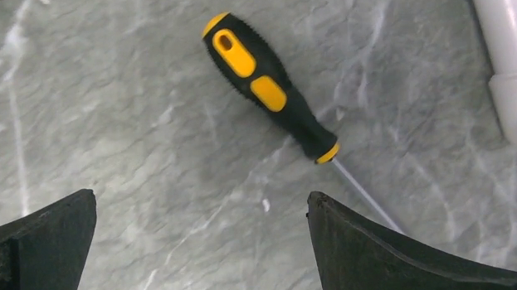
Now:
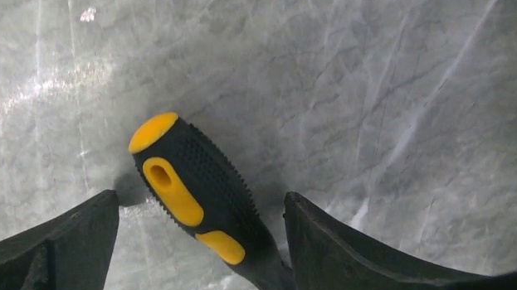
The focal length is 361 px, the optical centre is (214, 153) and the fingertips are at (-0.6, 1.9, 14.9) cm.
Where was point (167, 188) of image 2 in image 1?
[229, 50]
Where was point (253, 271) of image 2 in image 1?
[294, 116]
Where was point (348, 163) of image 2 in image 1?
[345, 47]
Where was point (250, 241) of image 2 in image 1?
[288, 89]
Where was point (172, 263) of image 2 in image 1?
[234, 144]
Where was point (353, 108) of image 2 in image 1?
[339, 8]
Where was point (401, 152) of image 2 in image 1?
[379, 34]
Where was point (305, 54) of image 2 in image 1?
out of view
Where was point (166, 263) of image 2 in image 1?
[230, 144]
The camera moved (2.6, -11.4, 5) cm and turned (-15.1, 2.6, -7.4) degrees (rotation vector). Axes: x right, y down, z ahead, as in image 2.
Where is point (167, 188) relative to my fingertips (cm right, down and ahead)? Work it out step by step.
Match in image 1: (229, 50)
Lens distortion: small
Without the rotation = (229, 50) rotated by (15.1, -2.6, 7.4) degrees = (235, -61)
Disparity in y = -61 - 188 = -249 px
Pixels from centre = -61 - 153 = -214 px
Depth = (focal length * move down - pixels from centre * move ahead) / disparity = (361 * (-11.4) - (-214) * 5) / (-249) = (-4115.4 - (-1070)) / (-249) = -3045.4 / (-249) = 12.2 cm
Right of the camera = (x - centre x) * depth / focal length = (167 - 214) * 12.2 / 361 = -1.6 cm
Down from the camera = (y - centre y) * depth / focal length = (188 - 153) * 12.2 / 361 = 1.2 cm
From the fingertips = (right, down, depth) - fingertips = (-1.6, 1.2, 12.2) - (-0.6, 1.9, 14.9) = (-1.0, -0.7, -2.7) cm
Between the fingers? no
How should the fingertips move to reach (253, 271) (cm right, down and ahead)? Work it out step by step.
Match in image 1: (294, 116)
Lens distortion: small
Without the rotation = (294, 116) rotated by (15.1, -2.6, 7.4) degrees = (292, 26)
Disparity in y = 26 - 271 = -245 px
Pixels from centre = 26 - 153 = -127 px
Depth = (focal length * move down - pixels from centre * move ahead) / disparity = (361 * (-11.4) - (-127) * 5) / (-245) = (-4115.4 - (-635)) / (-245) = -3480.4 / (-245) = 14.2 cm
Right of the camera = (x - centre x) * depth / focal length = (253 - 214) * 14.2 / 361 = 1.5 cm
Down from the camera = (y - centre y) * depth / focal length = (271 - 153) * 14.2 / 361 = 4.6 cm
From the fingertips = (right, down, depth) - fingertips = (1.5, 4.6, 14.2) - (-0.6, 1.9, 14.9) = (2.1, 2.7, -0.7) cm
Between the fingers? maybe
